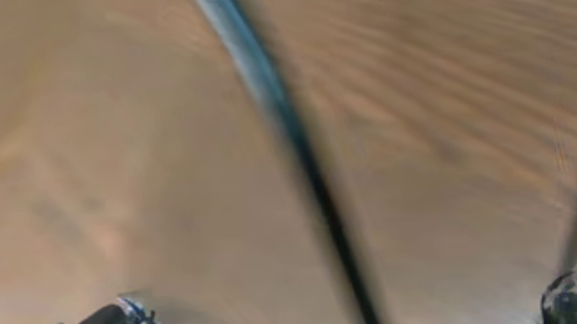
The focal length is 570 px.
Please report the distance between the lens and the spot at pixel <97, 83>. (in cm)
69.9

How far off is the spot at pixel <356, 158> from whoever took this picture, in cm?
39.4

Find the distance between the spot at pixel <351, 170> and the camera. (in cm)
39.4

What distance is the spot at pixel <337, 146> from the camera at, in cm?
40.8

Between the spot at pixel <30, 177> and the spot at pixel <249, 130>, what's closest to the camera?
spot at pixel <249, 130>

